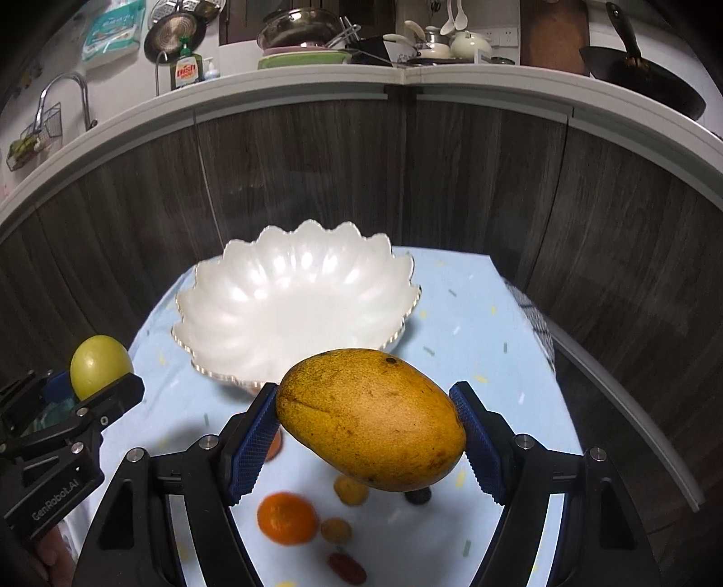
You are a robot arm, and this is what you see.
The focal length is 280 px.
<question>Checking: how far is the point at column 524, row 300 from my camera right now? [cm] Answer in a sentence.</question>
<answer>The range from the camera to the point at column 524, row 300 is 36.3 cm.</answer>
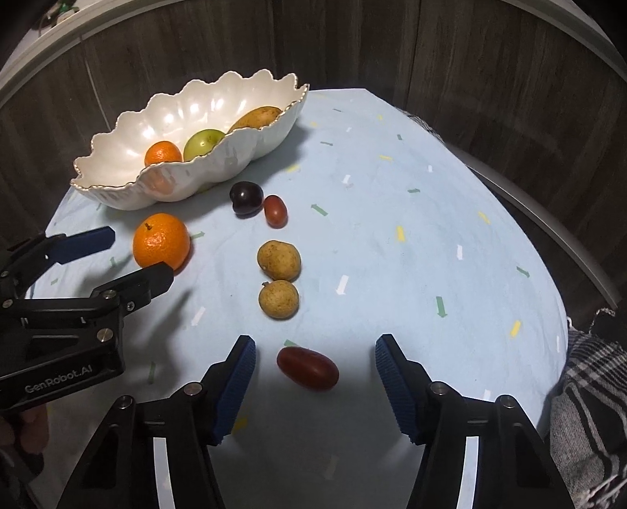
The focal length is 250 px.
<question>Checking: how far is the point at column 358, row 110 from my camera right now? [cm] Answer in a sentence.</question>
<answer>The range from the camera to the point at column 358, row 110 is 32.3 cm.</answer>
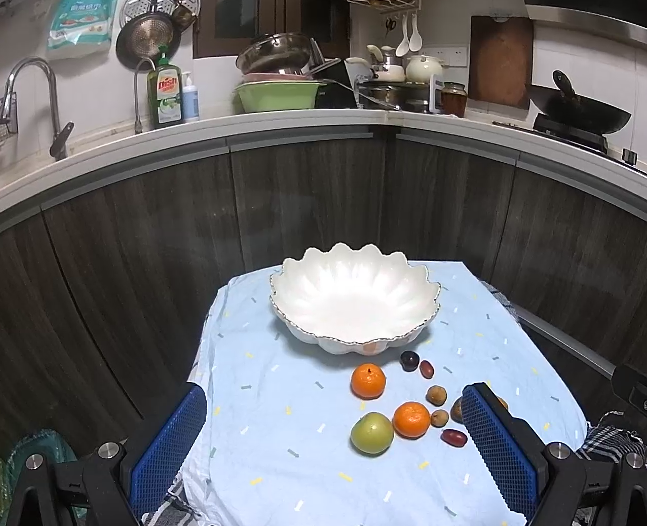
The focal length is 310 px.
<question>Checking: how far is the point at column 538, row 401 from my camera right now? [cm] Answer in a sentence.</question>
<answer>The range from the camera to the point at column 538, row 401 is 33.3 cm.</answer>
